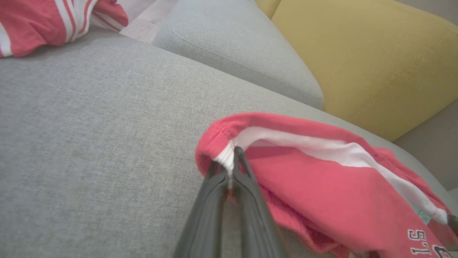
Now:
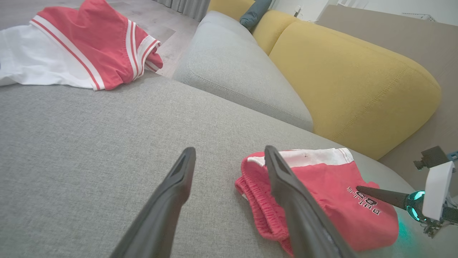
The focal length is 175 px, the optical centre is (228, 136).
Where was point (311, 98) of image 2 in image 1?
[321, 70]
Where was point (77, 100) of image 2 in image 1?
out of view
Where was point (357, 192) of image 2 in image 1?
hidden
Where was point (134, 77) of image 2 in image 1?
[71, 36]
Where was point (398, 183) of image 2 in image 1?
[423, 173]
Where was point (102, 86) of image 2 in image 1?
[8, 50]
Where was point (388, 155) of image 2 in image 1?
[405, 136]
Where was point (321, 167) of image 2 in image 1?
[355, 169]
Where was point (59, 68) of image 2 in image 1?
out of view
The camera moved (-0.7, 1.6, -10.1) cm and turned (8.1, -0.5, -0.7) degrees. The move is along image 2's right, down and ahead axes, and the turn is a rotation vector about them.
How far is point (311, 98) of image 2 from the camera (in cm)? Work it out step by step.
In image 1: (321, 70)
Lens distortion: small
Corrected for the turn = (321, 70) rotated by (-8.1, 0.5, 0.7) degrees = (320, 98)
Disparity in x = 320 − 311 = 9 px, too small to triangulate
Depth ≈ 82.5 cm
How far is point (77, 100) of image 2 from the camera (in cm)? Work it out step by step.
In image 1: out of view, so can't triangulate
Depth ≈ 21.7 cm
